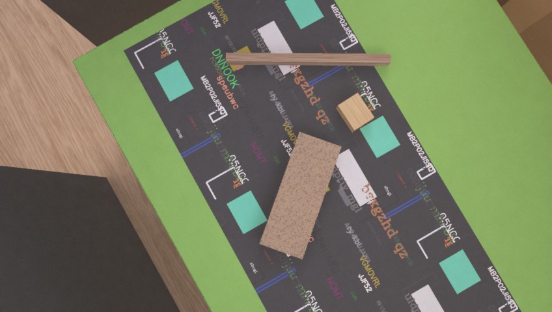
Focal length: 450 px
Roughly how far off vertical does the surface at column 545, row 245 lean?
90 degrees

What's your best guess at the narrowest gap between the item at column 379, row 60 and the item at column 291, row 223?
108 mm

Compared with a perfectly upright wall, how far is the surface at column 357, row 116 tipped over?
90 degrees

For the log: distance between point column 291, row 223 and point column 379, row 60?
279 mm

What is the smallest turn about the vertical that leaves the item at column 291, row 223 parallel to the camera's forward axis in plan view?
23 degrees

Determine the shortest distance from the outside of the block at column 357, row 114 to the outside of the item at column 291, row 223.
32 mm

